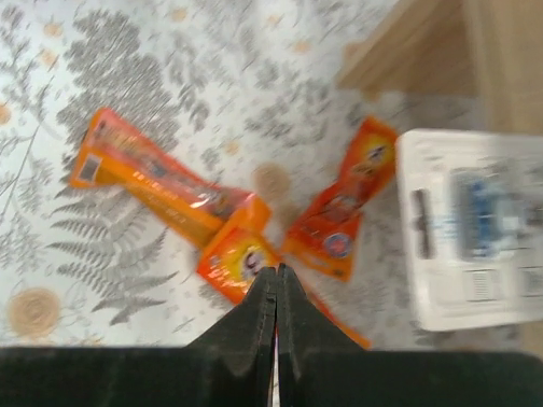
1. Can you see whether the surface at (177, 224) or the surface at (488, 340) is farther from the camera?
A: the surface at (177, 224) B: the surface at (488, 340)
B
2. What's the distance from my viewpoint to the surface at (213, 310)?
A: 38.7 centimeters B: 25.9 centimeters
A
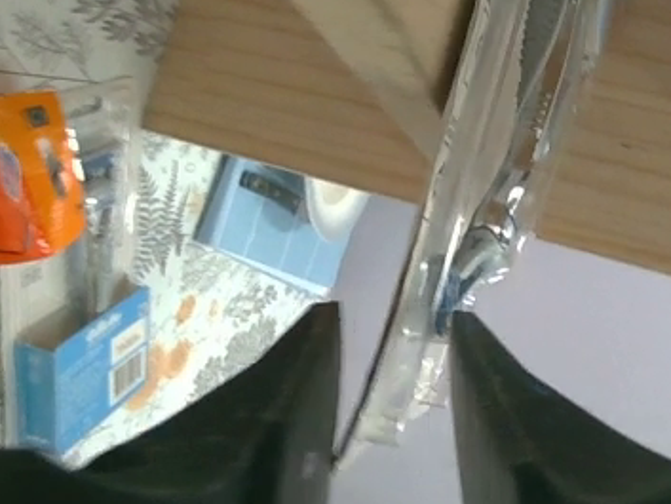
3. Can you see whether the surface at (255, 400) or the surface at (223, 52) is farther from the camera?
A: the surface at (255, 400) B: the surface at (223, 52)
B
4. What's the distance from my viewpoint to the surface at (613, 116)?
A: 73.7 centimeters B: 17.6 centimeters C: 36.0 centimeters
C
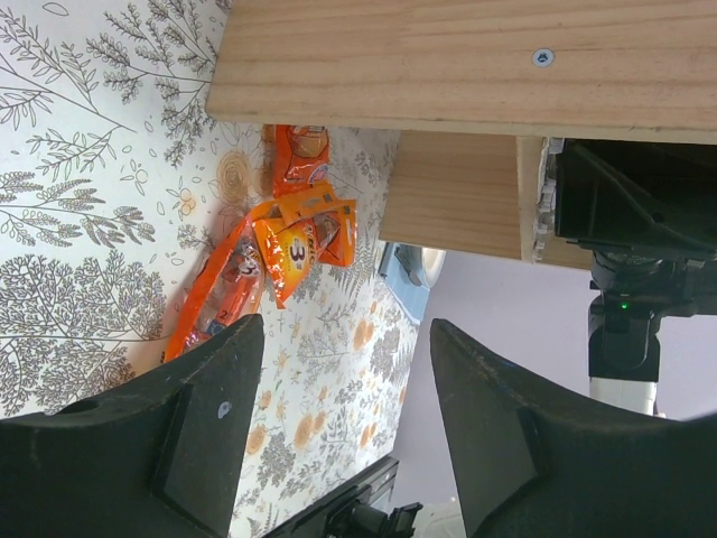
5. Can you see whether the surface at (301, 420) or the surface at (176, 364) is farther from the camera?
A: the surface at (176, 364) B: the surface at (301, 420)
B
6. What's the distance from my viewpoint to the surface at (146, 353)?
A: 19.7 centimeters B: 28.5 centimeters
B
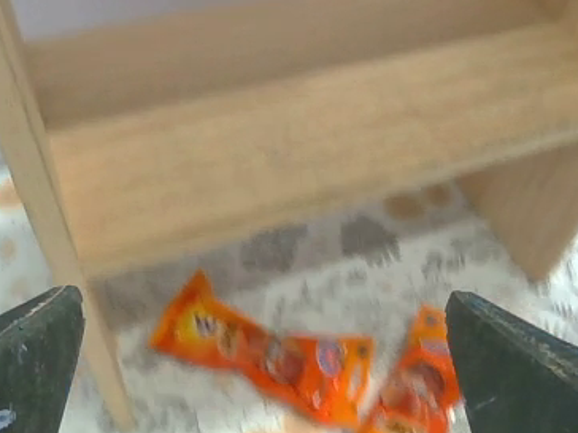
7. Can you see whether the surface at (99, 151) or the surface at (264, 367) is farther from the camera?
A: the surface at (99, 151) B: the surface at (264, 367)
B
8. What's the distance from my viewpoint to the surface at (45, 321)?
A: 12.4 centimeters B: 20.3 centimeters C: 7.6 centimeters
A
